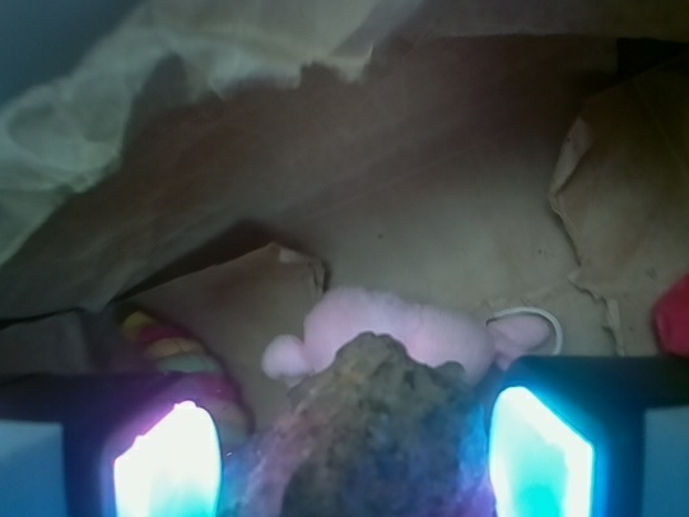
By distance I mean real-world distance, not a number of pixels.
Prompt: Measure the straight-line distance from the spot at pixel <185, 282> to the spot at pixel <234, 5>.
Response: 13.0 centimetres

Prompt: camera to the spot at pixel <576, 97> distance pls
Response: 16.4 centimetres

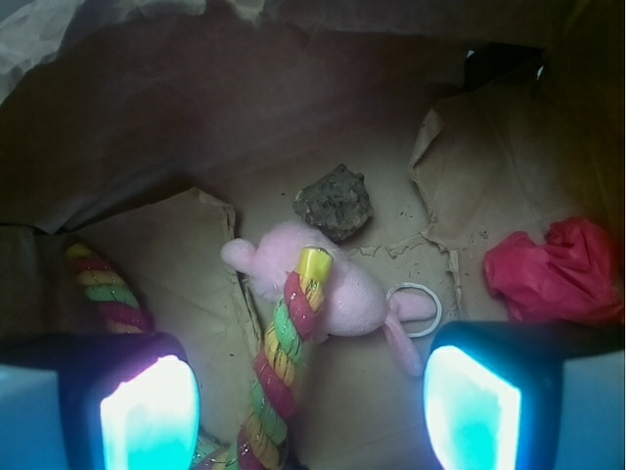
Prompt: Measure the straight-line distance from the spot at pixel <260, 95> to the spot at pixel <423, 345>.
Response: 14.5 centimetres

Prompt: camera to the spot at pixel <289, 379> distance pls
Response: 11.9 centimetres

